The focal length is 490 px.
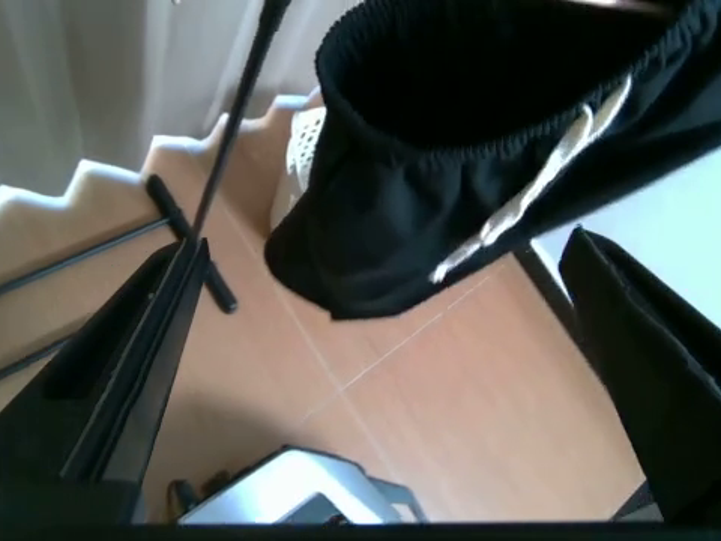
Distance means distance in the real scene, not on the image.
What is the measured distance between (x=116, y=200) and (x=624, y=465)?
1.73 meters

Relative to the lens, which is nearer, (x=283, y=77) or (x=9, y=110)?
(x=9, y=110)

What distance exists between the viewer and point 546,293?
176.1 centimetres

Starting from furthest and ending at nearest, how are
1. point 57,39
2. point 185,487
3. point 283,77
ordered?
point 283,77
point 185,487
point 57,39

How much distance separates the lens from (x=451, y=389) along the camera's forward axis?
1.46 metres

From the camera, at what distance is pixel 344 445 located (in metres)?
1.26

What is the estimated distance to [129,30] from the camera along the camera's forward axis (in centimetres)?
82.3

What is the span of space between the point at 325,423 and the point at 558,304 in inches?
37.98

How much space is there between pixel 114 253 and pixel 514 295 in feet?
4.15

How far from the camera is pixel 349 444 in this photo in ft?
4.15

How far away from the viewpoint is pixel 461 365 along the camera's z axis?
1.51m

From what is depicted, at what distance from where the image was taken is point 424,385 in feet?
4.69

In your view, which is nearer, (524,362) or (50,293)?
(50,293)

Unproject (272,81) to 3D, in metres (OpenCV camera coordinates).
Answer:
(-0.240, -0.518, 1.335)

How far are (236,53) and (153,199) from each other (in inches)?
17.48

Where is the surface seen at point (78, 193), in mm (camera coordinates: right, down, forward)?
(-706, -194, 1205)

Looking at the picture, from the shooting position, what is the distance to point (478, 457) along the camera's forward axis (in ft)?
4.61

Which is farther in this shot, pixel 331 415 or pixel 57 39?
pixel 331 415

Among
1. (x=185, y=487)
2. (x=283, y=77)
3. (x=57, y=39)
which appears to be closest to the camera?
(x=57, y=39)

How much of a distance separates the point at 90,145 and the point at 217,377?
2.015ft

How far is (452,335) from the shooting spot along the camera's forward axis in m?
1.54

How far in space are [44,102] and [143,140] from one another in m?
0.33

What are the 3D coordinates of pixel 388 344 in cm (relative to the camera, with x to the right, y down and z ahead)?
(8.3, 21.7, 142.8)
